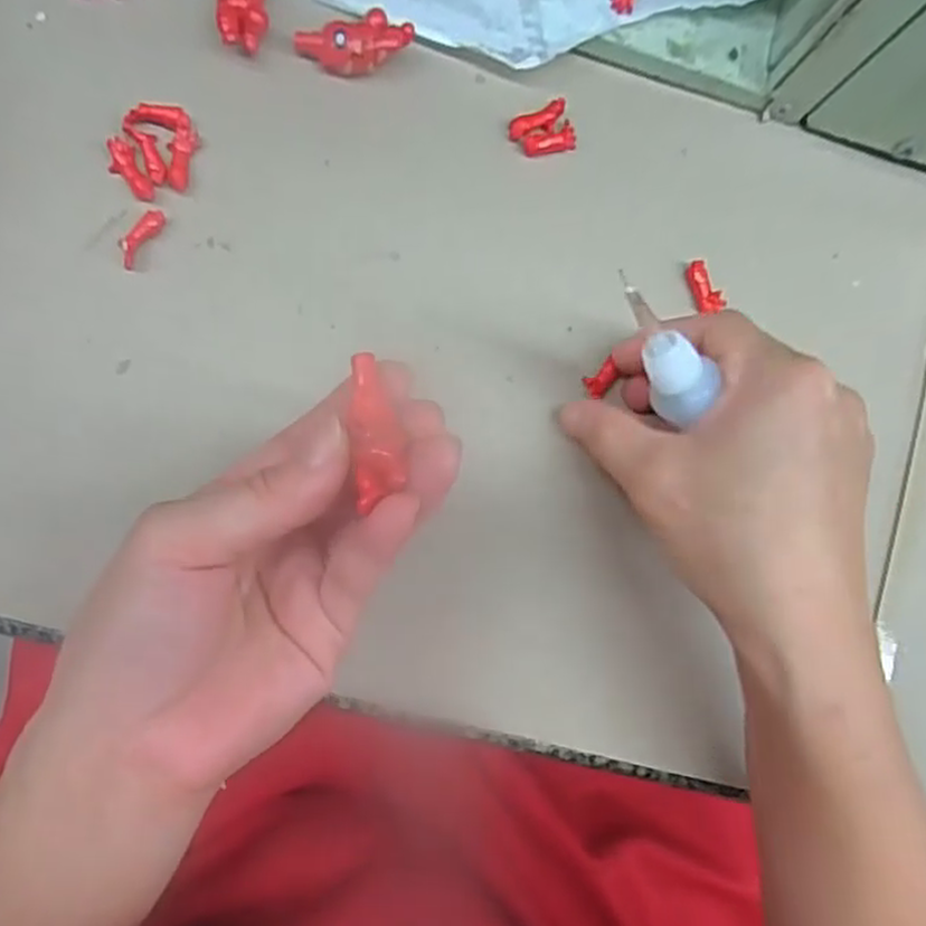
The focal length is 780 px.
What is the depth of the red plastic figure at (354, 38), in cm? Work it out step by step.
Edges: (304, 57), (413, 26)
Real size ≈ 4.2 cm
Size in pixels = √((413 - 304)² + (57 - 26)²) = 113 px
Depth = focal length × real size / size in pixels = 780 × 4.2 / 113 = 29.0 cm
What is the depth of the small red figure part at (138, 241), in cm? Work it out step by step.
Edges: (163, 212), (123, 267)
Real size ≈ 2.5 cm
Size in pixels = √((163 - 123)² + (267 - 212)²) = 68 px
Depth = focal length × real size / size in pixels = 780 × 2.5 / 68 = 28.7 cm
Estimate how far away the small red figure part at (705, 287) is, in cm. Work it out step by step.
Edges: (690, 261), (715, 314)
Real size ≈ 2.3 cm
Size in pixels = √((715 - 690)² + (314 - 261)²) = 59 px
Depth = focal length × real size / size in pixels = 780 × 2.3 / 59 = 30.4 cm
